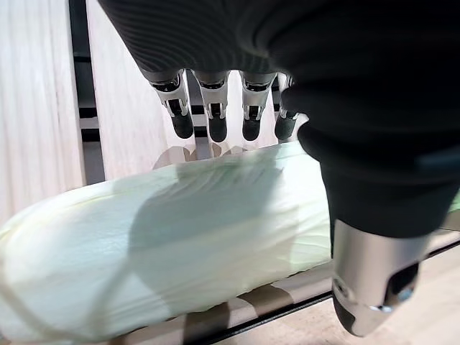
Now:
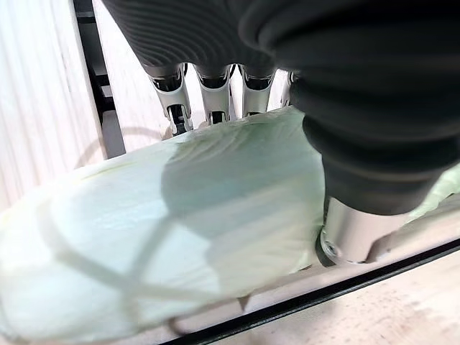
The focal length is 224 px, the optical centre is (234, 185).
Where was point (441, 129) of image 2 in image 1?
on the gripper
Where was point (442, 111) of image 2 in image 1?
on the gripper
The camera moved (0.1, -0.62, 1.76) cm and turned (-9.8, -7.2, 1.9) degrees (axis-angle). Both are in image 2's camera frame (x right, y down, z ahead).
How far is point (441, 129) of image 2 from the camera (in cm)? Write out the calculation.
Same point in image 1: it moves with the camera, so can't triangulate
Estimated depth ≈ 4.2 cm
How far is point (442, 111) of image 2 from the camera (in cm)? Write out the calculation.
Same point in image 1: it moves with the camera, so can't triangulate
Estimated depth ≈ 4.1 cm
